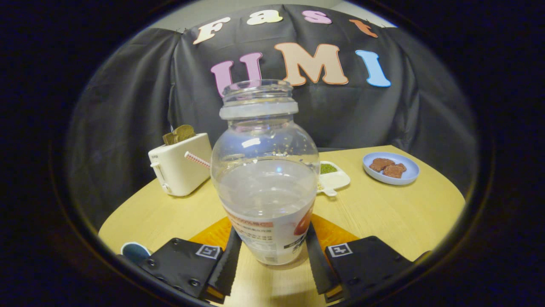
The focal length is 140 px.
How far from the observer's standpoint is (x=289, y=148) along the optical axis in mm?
71

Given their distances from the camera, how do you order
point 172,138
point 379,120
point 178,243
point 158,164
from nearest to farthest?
point 178,243
point 158,164
point 172,138
point 379,120

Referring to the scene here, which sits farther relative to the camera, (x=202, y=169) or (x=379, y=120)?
(x=379, y=120)

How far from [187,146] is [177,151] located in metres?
0.044

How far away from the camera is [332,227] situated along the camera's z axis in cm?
10.2

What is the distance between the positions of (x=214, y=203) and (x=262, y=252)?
0.774ft

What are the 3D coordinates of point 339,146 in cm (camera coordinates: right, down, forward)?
(32.4, -7.2, 66.2)

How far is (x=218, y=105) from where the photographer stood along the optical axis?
26.13 inches

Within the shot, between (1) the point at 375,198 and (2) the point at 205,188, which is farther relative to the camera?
(2) the point at 205,188

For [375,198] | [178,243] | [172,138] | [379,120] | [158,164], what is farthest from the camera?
[379,120]

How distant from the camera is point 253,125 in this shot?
0.068 meters

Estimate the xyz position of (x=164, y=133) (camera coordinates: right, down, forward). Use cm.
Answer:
(-67.9, -17.8, 63.5)

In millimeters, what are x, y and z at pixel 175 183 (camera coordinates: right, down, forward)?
(-263, 73, 291)

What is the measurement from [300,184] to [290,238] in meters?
0.049

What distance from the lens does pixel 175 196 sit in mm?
320

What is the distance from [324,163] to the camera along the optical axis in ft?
1.315

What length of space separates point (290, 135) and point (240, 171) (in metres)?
0.033

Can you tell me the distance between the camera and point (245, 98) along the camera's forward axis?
0.064m

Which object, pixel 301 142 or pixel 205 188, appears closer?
pixel 301 142

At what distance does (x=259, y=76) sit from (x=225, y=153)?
699 mm

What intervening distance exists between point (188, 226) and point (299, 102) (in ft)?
2.231

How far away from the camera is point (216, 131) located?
723 mm

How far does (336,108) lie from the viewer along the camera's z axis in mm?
588
